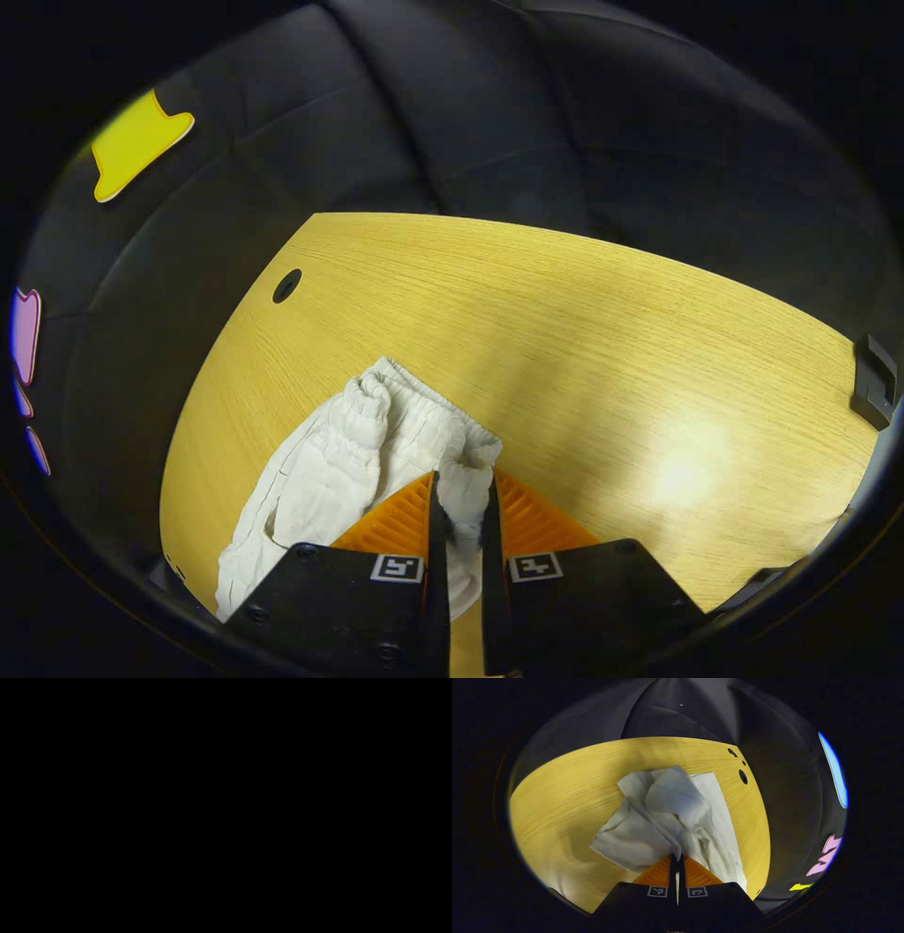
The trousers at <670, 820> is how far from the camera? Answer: approx. 0.137 metres
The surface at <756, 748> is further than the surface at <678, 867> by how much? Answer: approx. 0.199 metres
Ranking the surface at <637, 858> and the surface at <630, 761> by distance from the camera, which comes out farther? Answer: the surface at <630, 761>
